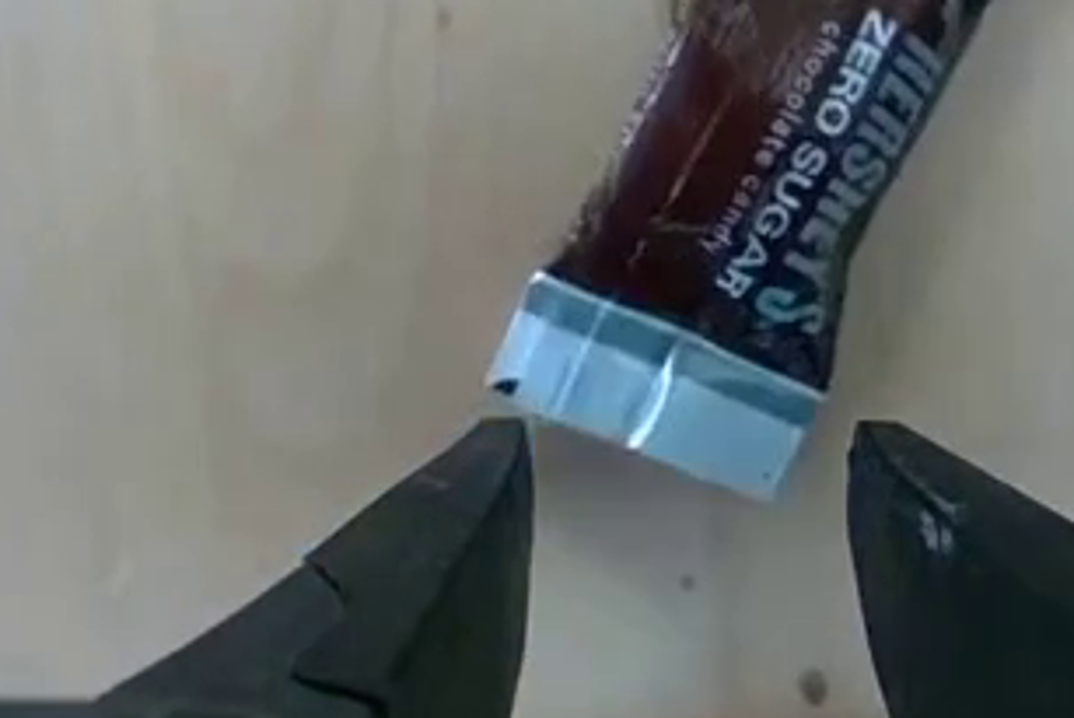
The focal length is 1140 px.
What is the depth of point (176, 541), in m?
0.111
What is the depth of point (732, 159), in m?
0.106
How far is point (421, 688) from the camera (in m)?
0.064
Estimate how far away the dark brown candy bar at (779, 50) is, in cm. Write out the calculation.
Real size ≈ 2.6 cm
Endpoints: (686, 6), (929, 122)
Apparent size = √((929 - 686)² + (122 - 6)²) = 269 px
Depth = focal length × real size / apparent size = 1140 × 2.6 / 269 = 11.0 cm
